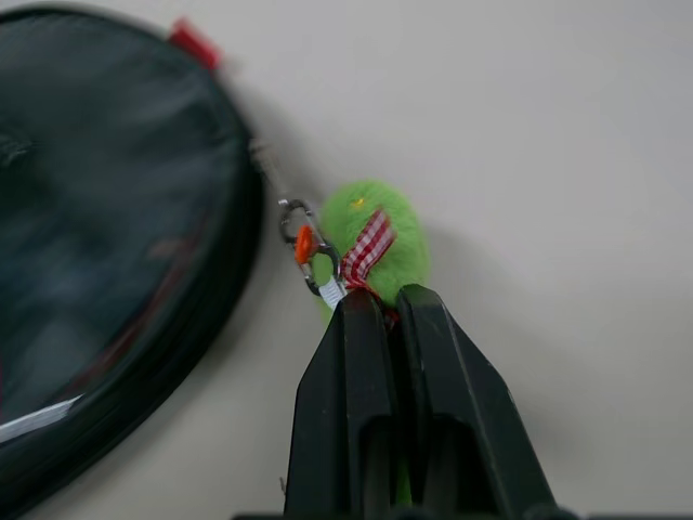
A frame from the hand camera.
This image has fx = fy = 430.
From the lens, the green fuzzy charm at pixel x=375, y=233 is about 9.7 cm away.
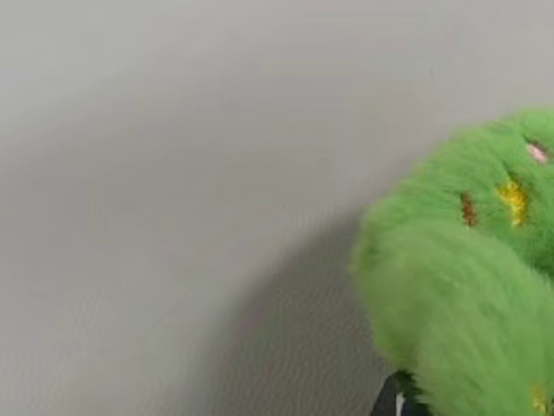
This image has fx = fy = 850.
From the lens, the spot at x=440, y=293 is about 8.0 cm away.
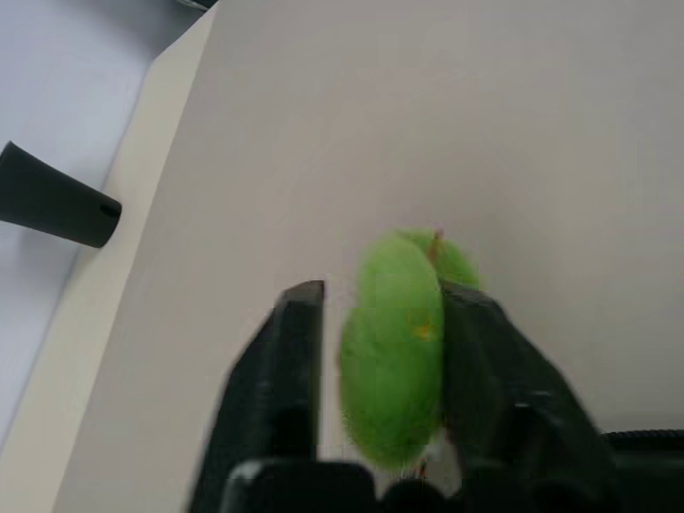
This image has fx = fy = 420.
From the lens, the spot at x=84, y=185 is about 51.4 cm away.
